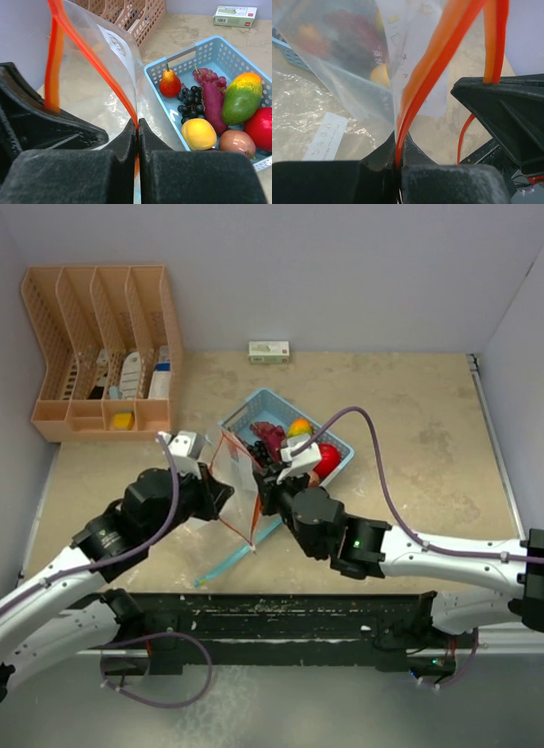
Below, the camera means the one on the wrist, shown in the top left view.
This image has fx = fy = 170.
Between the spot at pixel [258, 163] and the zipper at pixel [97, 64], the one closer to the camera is the zipper at pixel [97, 64].
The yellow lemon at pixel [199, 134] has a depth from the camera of 30 centimeters.
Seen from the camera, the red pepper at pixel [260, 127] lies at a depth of 29 centimeters.
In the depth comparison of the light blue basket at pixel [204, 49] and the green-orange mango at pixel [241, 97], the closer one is the green-orange mango.
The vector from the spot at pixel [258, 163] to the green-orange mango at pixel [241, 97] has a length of 11 centimeters.
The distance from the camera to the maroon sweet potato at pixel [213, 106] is 35 centimeters.
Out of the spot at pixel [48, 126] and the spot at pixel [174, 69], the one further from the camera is the spot at pixel [174, 69].
